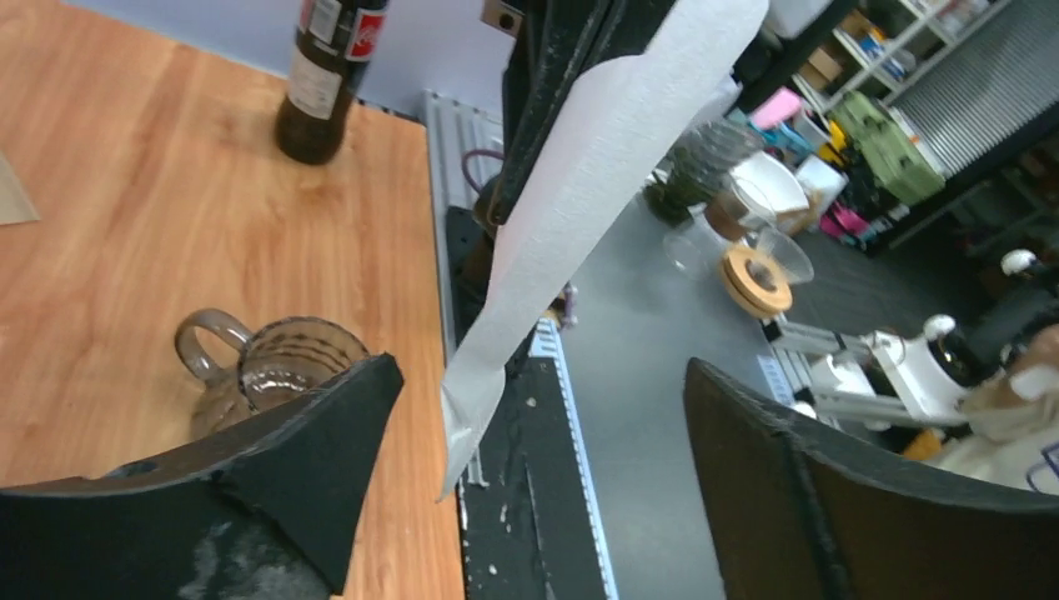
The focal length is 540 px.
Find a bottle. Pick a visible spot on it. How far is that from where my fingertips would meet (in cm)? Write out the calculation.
Where the fingertips would meet: at (534, 368), depth ~ 14.9 cm
Bottle: at (310, 138), depth ~ 50.4 cm
Ahead = object depth - fingertip depth = 50.4 - 14.9 = 35.5 cm
Right of the fingertips ~ -21.4 cm
Down from the fingertips ~ -17.4 cm
Total distance = sqrt(ahead**2 + right**2 + down**2) = sqrt(35.5**2 + (-21.4)**2 + (-17.4)**2) = 45.0 cm
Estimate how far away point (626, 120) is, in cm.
9.0
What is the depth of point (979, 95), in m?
3.329
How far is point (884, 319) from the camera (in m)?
3.320
